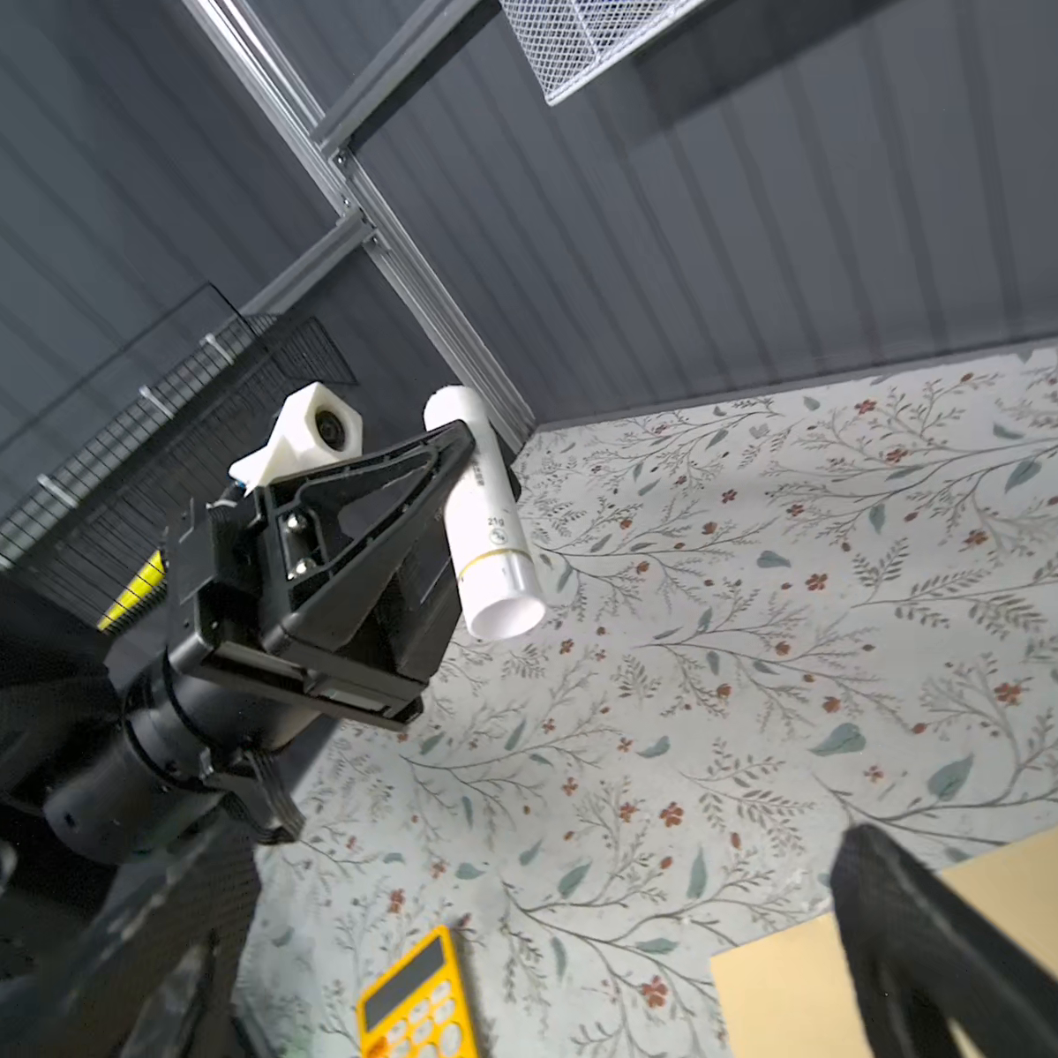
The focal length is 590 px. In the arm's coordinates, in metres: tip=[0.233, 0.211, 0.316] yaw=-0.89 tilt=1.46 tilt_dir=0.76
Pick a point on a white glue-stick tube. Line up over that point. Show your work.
White glue-stick tube: at (489, 522)
Going straight down, the gripper lands: below the image
Error right in the image ≈ -0.020 m
Error up in the image ≈ 0.105 m
Image right, in the arm's axes = (cos(yaw), sin(yaw)) = (cos(-0.89), sin(-0.89)) = (0.629, -0.777)
Image up, in the arm's axes = (-sin(yaw), cos(yaw)) = (0.777, 0.629)
Move = error right * image right + error up * image up = -0.020 * (0.629, -0.777) + 0.105 * (0.777, 0.629) = (0.069, 0.082) m
New position = tip + move = (0.233, 0.211) + (0.069, 0.082) = (0.302, 0.293) m
Distance to move = sqrt(0.069^2 + 0.082^2) = 0.107 m
Lined up before the move (within 0.02 m)? 0.107 >= 0.02, so no
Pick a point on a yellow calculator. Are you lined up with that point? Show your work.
Yellow calculator: at (414, 1003)
Going straight down, the gripper lands: below the image
Error right in the image ≈ -0.289 m
Error up in the image ≈ 0.112 m
Image right, in the arm's axes = (cos(yaw), sin(yaw)) = (cos(-0.89), sin(-0.89)) = (0.629, -0.777)
Image up, in the arm's axes = (-sin(yaw), cos(yaw)) = (0.777, 0.629)
Move = error right * image right + error up * image up = -0.289 * (0.629, -0.777) + 0.112 * (0.777, 0.629) = (-0.095, 0.295) m
New position = tip + move = (0.233, 0.211) + (-0.095, 0.295) = (0.138, 0.506) m
Distance to move = sqrt((-0.095)^2 + 0.295^2) = 0.310 m
Lined up (within 0.02 m)? 0.310 >= 0.02, so no
